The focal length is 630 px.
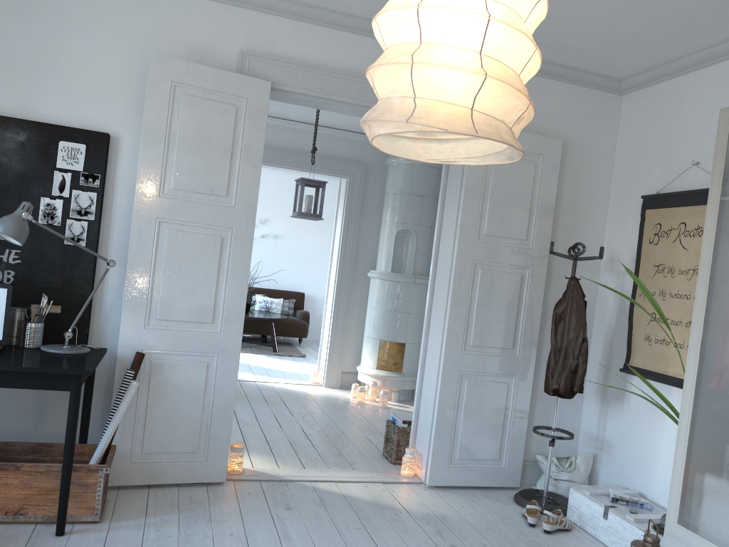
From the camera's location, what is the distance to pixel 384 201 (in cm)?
684

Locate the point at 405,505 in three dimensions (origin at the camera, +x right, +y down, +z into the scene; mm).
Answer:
(240, 1290, 3700)

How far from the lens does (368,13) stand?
3.67 meters

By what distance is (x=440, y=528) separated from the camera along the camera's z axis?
3.42 m

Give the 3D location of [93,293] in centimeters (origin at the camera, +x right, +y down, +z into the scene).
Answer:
(-140, 5, 327)

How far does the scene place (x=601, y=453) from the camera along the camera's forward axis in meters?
4.19

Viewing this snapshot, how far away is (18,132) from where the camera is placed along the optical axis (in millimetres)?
3282

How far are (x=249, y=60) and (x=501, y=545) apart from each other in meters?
2.99

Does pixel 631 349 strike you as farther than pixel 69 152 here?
Yes

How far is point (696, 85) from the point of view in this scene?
147 inches

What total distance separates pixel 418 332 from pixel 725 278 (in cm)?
288

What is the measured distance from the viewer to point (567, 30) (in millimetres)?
3576

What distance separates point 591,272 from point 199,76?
9.34 feet

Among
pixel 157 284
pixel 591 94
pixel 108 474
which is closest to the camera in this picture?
pixel 108 474

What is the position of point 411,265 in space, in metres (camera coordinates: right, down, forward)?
(0.49, -0.21, 6.68)

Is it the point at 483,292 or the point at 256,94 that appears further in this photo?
the point at 483,292

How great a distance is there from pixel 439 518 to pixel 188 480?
1.44 meters

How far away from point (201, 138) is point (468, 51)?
8.63 feet

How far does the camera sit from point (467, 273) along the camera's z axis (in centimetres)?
402

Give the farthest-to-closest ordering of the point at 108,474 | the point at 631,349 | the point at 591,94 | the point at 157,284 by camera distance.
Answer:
the point at 591,94, the point at 631,349, the point at 157,284, the point at 108,474

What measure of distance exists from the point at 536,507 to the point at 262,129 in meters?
2.66

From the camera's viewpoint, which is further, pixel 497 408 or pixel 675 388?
pixel 497 408

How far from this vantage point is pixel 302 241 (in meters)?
10.9
